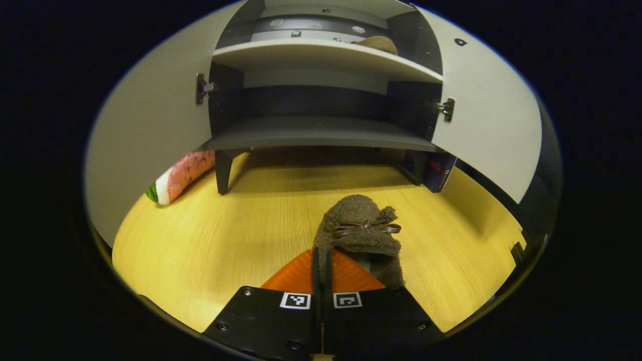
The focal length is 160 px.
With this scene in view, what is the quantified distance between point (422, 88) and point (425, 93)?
0.02 metres

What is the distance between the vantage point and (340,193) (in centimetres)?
31.3

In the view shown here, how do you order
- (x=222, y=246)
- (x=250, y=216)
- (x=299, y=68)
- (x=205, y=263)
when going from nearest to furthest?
(x=205, y=263) → (x=222, y=246) → (x=250, y=216) → (x=299, y=68)

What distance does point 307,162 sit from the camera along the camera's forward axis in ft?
1.35

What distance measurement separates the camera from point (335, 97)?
0.42 metres

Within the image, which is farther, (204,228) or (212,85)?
(204,228)

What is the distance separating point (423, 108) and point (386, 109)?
18.7cm

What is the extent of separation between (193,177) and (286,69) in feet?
1.34

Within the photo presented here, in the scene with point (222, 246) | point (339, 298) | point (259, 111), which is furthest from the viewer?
point (259, 111)

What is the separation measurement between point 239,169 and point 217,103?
0.20m

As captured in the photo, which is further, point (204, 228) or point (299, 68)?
point (299, 68)

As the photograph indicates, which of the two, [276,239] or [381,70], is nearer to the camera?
[276,239]

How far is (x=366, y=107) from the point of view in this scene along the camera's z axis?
17.80 inches

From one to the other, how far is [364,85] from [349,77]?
0.06 m

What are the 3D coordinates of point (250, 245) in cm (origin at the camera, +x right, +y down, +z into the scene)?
(-10.1, 10.2, 19.6)

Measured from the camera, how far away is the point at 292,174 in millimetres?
361

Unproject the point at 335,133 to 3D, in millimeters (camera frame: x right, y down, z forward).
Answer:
(26, -98, 270)

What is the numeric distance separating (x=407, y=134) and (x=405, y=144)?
95 millimetres

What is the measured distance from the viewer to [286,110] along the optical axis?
426mm

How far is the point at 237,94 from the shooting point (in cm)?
32.1

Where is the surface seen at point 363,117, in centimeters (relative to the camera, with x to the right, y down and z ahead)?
(13.9, -23.9, 47.2)

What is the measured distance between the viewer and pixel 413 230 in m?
0.23

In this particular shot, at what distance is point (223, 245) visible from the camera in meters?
0.19
